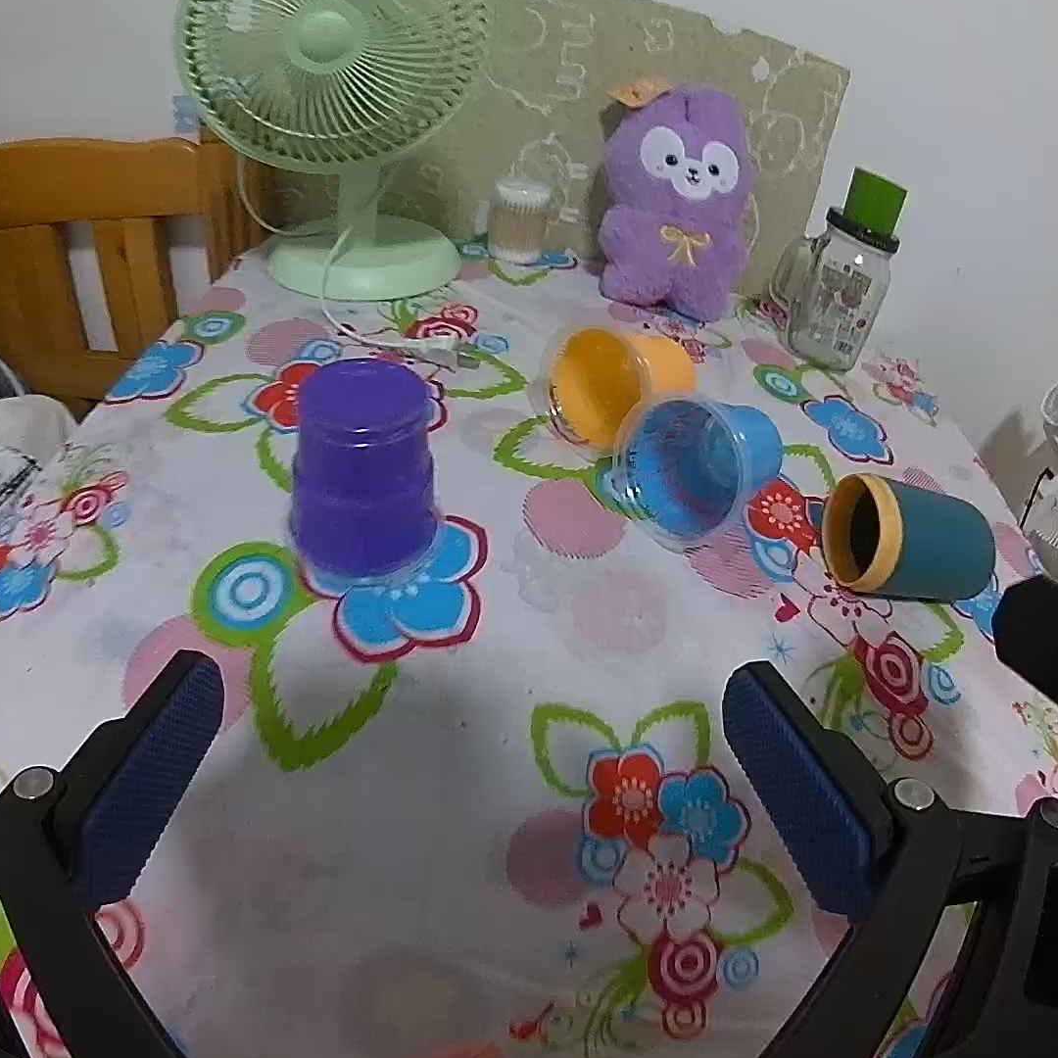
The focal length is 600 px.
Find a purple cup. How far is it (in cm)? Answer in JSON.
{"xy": [363, 477], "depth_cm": 23.3}
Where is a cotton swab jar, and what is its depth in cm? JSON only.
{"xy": [520, 219], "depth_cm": 53.7}
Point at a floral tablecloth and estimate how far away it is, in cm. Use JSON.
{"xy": [464, 781], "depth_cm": 20.4}
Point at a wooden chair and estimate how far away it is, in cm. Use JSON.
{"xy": [15, 282], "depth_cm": 61.6}
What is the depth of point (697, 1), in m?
0.404
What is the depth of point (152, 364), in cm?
38.0
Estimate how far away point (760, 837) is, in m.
0.188
